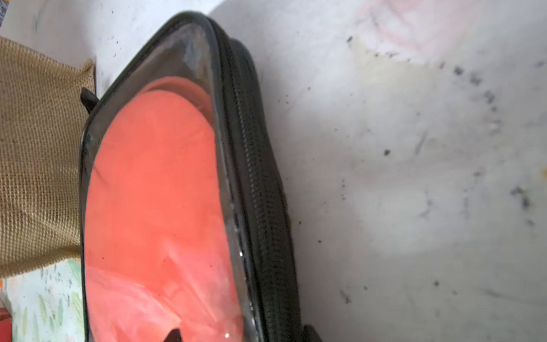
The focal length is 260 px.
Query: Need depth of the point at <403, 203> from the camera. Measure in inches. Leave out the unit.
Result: 3.8
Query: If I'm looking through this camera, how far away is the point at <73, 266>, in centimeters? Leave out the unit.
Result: 24.0
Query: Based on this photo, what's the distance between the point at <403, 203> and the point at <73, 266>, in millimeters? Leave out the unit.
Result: 305
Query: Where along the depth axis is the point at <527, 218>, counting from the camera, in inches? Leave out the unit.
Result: 3.2
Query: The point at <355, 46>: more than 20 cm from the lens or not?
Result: No.
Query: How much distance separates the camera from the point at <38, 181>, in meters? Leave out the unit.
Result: 0.167
